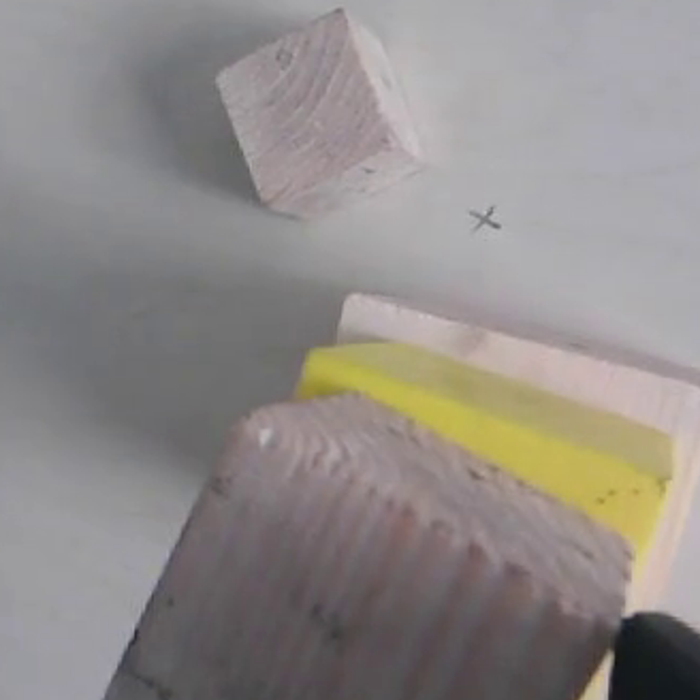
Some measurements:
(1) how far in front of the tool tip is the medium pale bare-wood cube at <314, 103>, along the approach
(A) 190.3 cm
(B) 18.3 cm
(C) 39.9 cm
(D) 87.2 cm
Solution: (B)
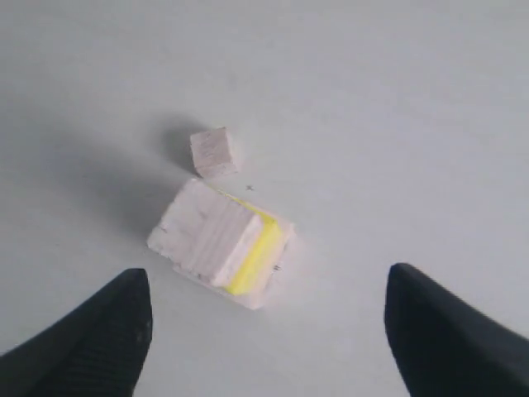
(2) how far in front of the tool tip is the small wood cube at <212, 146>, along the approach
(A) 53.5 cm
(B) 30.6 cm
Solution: (B)
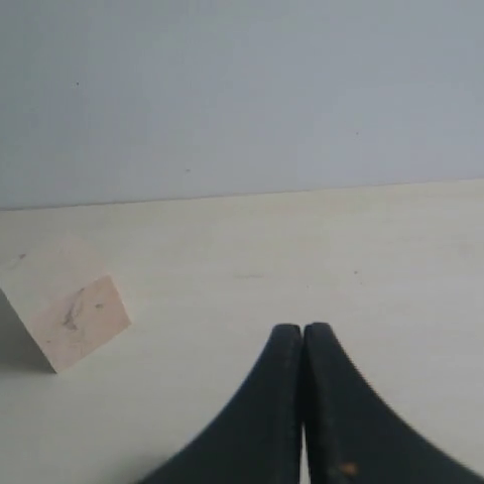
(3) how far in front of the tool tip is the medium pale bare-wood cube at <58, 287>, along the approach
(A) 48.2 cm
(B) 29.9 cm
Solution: (B)
